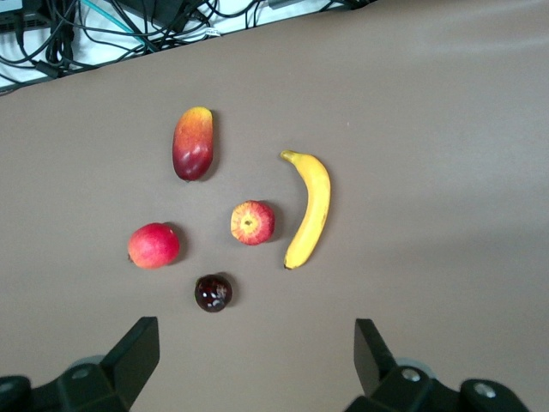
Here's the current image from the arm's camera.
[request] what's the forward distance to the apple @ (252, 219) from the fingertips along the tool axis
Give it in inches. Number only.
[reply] 13.3
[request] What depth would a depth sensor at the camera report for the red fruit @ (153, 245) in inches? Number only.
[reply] 20.8
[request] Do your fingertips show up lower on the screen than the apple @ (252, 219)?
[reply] yes
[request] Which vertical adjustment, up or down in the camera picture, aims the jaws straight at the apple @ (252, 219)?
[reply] up
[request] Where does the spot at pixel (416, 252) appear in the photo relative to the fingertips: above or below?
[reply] above
